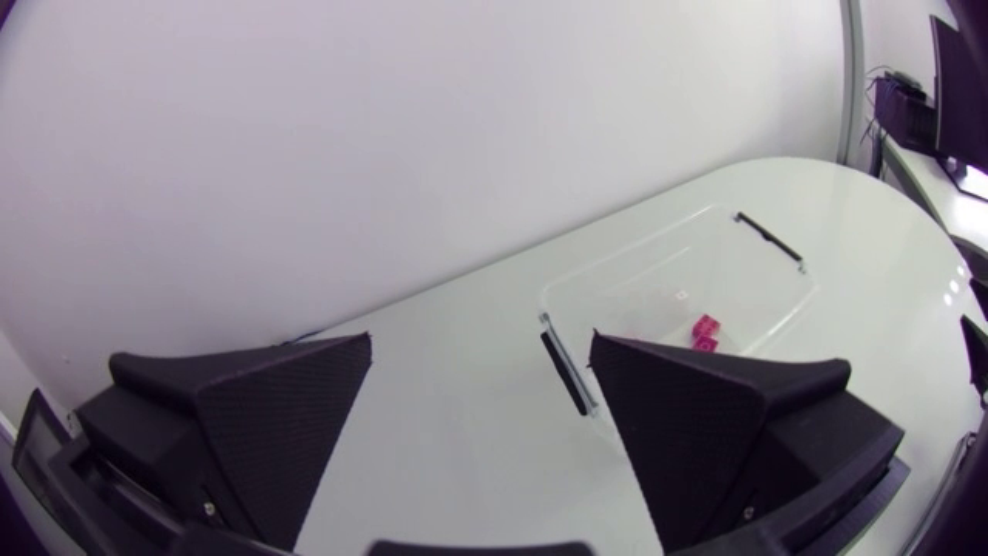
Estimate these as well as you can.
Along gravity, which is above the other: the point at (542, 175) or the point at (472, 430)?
point at (542, 175)
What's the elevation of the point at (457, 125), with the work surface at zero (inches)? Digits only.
11.5
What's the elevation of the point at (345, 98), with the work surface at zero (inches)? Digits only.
16.0
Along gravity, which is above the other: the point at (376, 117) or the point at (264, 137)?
point at (264, 137)
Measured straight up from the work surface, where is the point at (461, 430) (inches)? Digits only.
0.0
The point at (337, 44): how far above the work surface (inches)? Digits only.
19.4
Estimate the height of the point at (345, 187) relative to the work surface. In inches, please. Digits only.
10.7
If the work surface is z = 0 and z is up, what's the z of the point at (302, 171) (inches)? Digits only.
13.0
